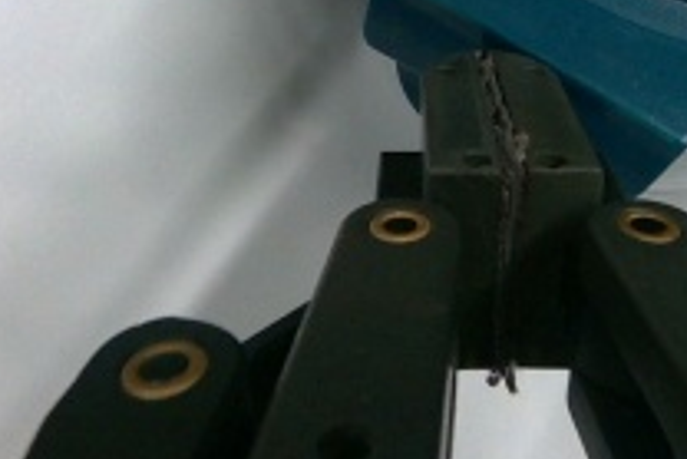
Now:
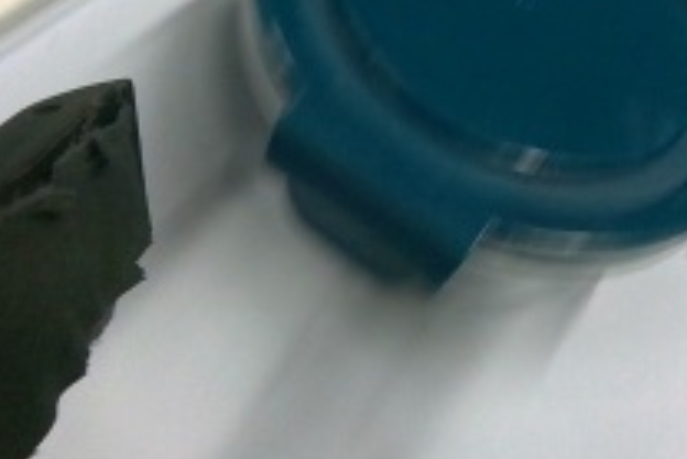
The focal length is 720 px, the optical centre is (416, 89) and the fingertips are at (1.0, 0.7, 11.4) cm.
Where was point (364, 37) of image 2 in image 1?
out of view
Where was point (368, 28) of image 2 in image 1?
out of view
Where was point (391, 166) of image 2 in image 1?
[545, 29]
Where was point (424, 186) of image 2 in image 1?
[602, 58]
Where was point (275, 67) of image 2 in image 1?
out of view
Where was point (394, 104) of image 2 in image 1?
out of view
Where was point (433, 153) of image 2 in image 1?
[607, 7]
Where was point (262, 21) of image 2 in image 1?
out of view
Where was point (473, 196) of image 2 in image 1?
[676, 67]
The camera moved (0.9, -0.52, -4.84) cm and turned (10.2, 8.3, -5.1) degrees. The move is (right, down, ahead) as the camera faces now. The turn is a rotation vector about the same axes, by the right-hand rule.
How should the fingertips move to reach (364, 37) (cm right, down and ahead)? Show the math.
Same point in image 1: out of view, so can't triangulate
Estimated depth: about 16.9 cm
Right of the camera = (x - centre x) * depth / focal length = (364 - 416) * 16.9 / 720 = -1.2 cm
Down from the camera = (y - centre y) * depth / focal length = (37 - 89) * 16.9 / 720 = -1.2 cm
Offset = (right, down, depth) - fingertips = (-1.2, -1.2, 16.9) - (1.0, 0.7, 11.4) = (-2.2, -1.9, 5.5) cm
If I closed now, would that point be between the fingertips? no
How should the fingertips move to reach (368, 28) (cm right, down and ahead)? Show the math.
Same point in image 1: out of view, so can't triangulate
Estimated depth: about 17.2 cm
Right of the camera = (x - centre x) * depth / focal length = (368 - 416) * 17.2 / 720 = -1.1 cm
Down from the camera = (y - centre y) * depth / focal length = (28 - 89) * 17.2 / 720 = -1.5 cm
Offset = (right, down, depth) - fingertips = (-1.1, -1.5, 17.2) - (1.0, 0.7, 11.4) = (-2.1, -2.2, 5.8) cm
If I closed now, would that point be between the fingertips? no
